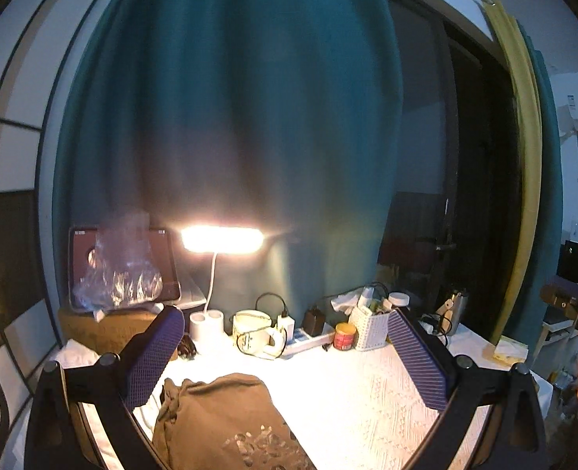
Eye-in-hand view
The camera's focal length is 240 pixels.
The 3D distance between the teal curtain seen at x=229, y=145 and the lit desk lamp seen at x=221, y=239 comes to 184 millimetres.
The 3D distance between the olive-brown garment seen at x=225, y=432 and the mug seen at x=251, y=331 comes to 249 millimetres.
The 3D distance between the spot at pixel x=82, y=188 and the spot at pixel x=354, y=366 comes to 744 millimetres.
The 3D distance between the spot at pixel x=230, y=416 and the spot at pixel x=418, y=407 comes to 365 millimetres.
The 3D distance between the spot at pixel x=227, y=216 and the spot at pixel x=352, y=410 comes to 458 millimetres.
Between the teal curtain seen at x=229, y=145 and the olive-brown garment seen at x=225, y=432, the one lying at greater depth is the teal curtain.
